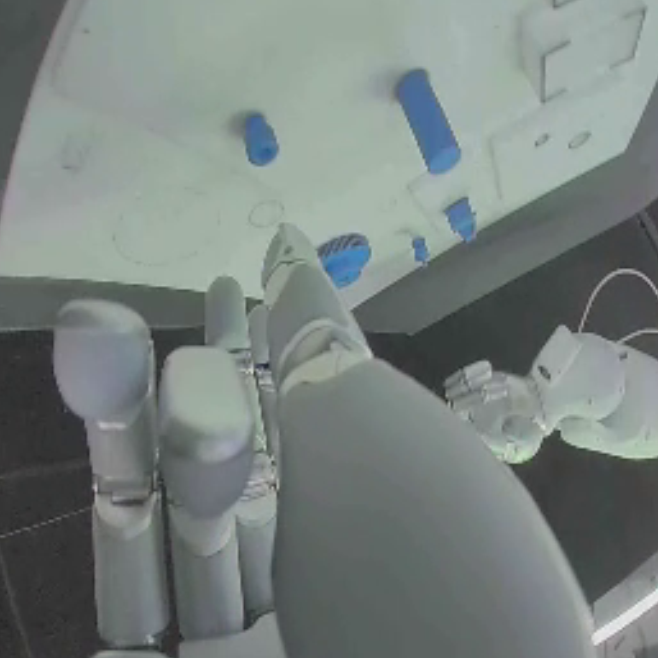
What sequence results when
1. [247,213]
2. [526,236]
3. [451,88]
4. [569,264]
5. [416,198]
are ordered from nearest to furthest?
[451,88] → [247,213] → [416,198] → [526,236] → [569,264]

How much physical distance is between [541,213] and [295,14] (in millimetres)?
400

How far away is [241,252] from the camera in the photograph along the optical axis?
0.253 metres

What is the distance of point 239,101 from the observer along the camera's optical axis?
14.3 centimetres

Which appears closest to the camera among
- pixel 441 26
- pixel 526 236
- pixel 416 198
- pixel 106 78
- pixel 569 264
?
pixel 106 78

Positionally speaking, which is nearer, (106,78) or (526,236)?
(106,78)

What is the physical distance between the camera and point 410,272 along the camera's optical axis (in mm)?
446

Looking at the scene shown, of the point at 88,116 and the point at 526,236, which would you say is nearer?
the point at 88,116

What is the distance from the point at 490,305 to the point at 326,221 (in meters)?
0.619

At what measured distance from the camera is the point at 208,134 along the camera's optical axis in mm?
153

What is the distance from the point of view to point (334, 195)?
0.235 meters

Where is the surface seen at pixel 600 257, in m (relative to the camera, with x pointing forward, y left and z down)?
(0.622, -0.596, -0.150)

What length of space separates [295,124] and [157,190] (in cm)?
7.7

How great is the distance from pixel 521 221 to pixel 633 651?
288.0cm

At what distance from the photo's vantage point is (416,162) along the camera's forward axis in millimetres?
228

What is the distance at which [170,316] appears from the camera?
0.300 meters

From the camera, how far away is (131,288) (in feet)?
0.777

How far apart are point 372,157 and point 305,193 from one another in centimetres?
4.6

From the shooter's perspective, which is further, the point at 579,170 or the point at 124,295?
the point at 579,170

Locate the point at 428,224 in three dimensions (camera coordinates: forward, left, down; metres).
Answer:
(0.328, -0.096, -0.084)

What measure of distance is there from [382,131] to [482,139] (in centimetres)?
8.3

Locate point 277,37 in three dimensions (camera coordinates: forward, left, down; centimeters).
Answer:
(12.2, 2.1, -9.4)

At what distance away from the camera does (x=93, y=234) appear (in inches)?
6.82
